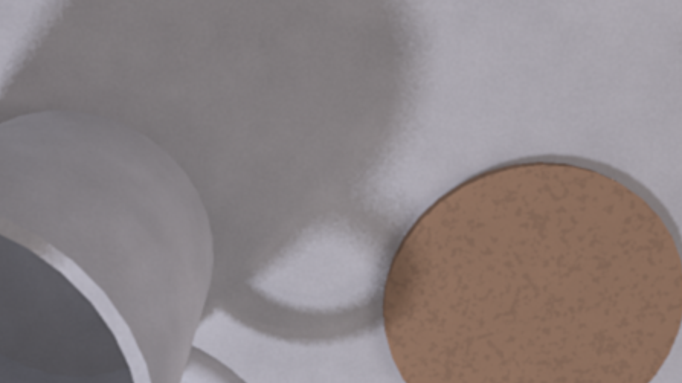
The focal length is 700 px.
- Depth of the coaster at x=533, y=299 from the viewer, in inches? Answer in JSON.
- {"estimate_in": 8.6}
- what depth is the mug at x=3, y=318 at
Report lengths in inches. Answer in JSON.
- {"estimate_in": 8.3}
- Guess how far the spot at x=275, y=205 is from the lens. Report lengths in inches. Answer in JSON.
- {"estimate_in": 8.3}
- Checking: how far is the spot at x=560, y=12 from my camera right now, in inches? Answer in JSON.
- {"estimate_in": 7.9}
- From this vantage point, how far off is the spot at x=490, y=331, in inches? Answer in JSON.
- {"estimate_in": 8.7}
